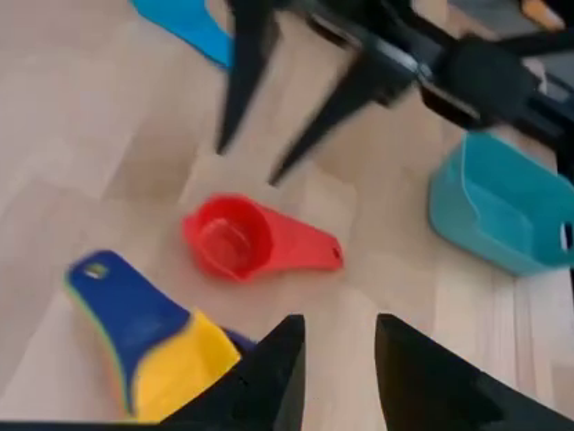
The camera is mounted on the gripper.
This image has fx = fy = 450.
the light blue cup at (505, 209) side relative to gripper (left/right) - Right
gripper approach distance the light blue cup at (505, 209) - 377 mm
